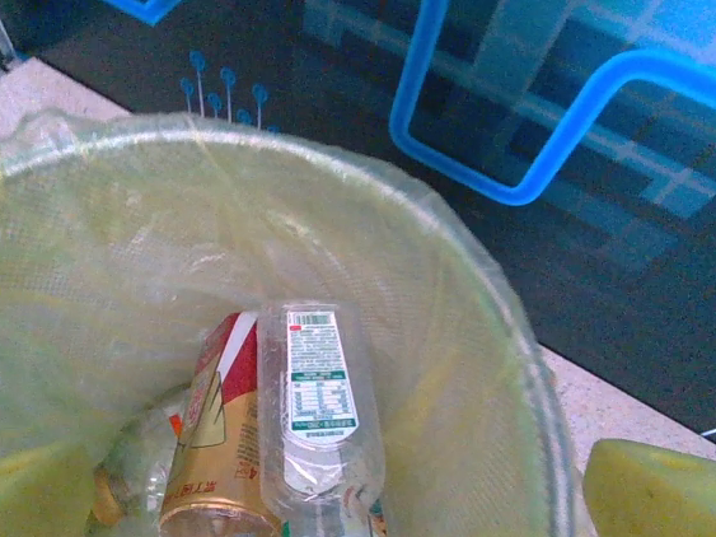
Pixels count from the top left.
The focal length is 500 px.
Operator: In a top-bottom mirrored copy of this photo, which side shows the gold-and-red labelled bottle at (220,466), right or left?
Robot: left
Operator: Is it false that the gold-and-red labelled bottle at (220,466) sits right of the photo's centre?
Robot: yes
